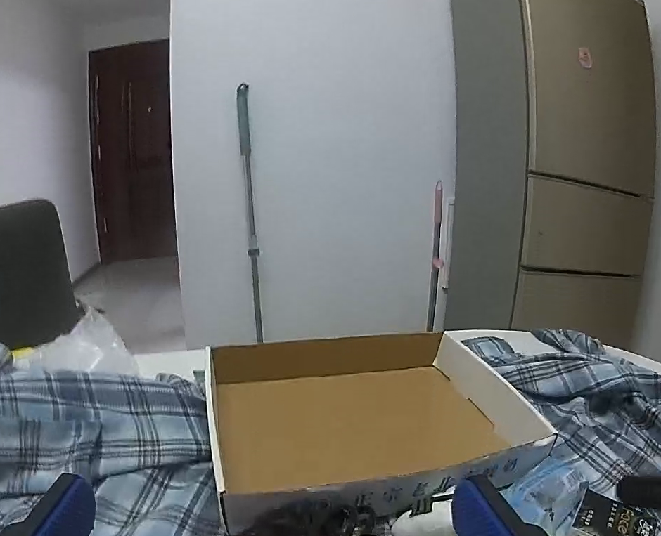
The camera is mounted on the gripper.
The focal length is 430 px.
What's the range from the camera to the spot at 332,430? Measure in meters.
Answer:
approximately 0.33 metres
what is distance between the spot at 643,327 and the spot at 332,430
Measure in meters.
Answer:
approximately 1.54 metres
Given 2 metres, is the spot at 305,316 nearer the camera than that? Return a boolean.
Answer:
true
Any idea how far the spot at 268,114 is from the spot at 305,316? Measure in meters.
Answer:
approximately 0.70 metres
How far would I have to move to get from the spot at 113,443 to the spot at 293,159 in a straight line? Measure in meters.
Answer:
approximately 1.22 metres
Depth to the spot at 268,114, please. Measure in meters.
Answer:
approximately 1.33 metres
